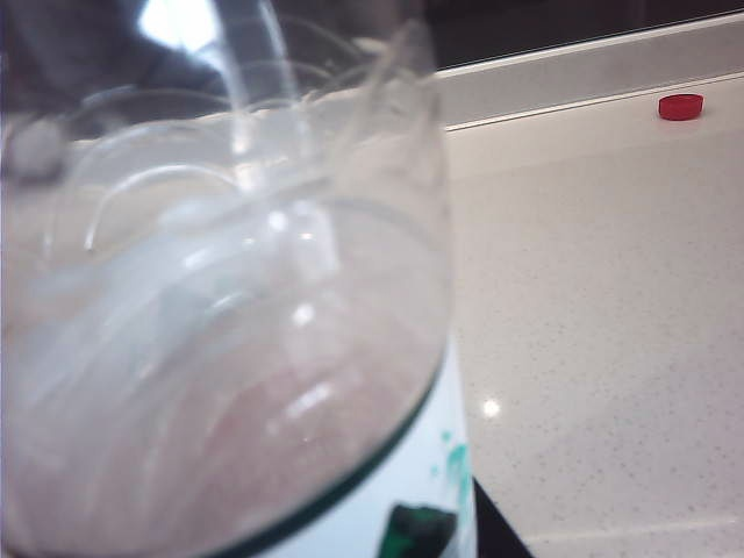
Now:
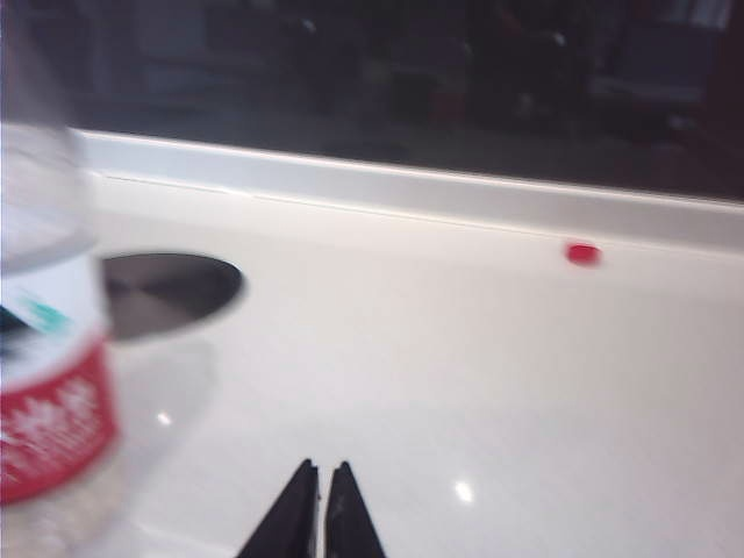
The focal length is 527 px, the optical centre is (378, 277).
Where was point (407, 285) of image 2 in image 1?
[528, 207]
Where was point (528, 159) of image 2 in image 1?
[568, 16]
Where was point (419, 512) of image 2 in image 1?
out of view
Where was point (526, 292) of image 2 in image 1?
[669, 168]
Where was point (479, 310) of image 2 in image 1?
[645, 208]
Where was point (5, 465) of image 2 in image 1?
out of view
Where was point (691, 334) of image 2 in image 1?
out of view
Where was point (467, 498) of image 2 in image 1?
out of view
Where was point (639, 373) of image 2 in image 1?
out of view
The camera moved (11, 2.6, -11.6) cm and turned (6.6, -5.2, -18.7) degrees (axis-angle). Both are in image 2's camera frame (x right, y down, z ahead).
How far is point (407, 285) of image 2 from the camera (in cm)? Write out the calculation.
In image 1: (528, 207)
Lens distortion: small
Corrected for the turn = (528, 207) rotated by (-6.6, 5.2, 18.7) degrees = (585, 327)
Parallax in x = 585 - 407 = 178 px
Pixels from centre = 585 - 378 = 207 px
Depth = (focal length × move right - pixels from centre × move ahead) / parallax = (527 × 11 - 207 × (-11.6)) / 178 = (5797 - (-2401.2)) / 178 = 8198.2 / 178 = 46.1 cm
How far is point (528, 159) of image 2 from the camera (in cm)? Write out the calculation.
In image 1: (568, 16)
Lens distortion: small
Corrected for the turn = (568, 16) rotated by (-6.6, 5.2, 18.7) degrees = (679, 158)
Parallax in x = 679 - 528 = 151 px
Pixels from centre = 679 - 378 = 301 px
Depth = (focal length × move right - pixels from centre × move ahead) / parallax = (527 × 11 - 301 × (-11.6)) / 151 = (5797 - (-3491.6)) / 151 = 9288.6 / 151 = 61.5 cm
